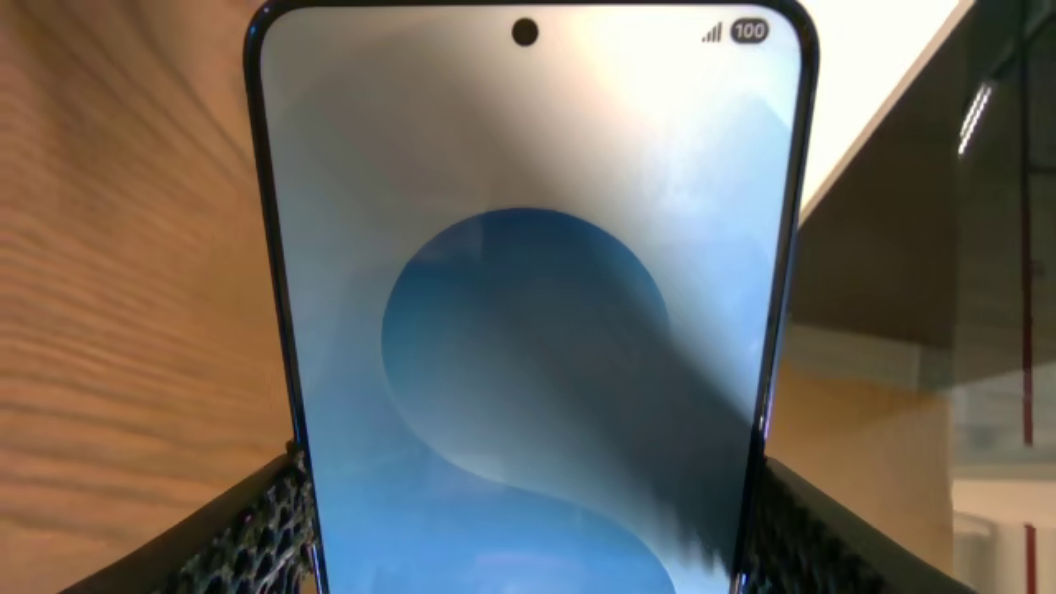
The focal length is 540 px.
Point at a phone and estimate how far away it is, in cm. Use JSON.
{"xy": [530, 157], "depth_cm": 7.4}
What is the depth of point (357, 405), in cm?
8.6
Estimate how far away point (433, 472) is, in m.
0.088
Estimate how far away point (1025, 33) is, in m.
2.708
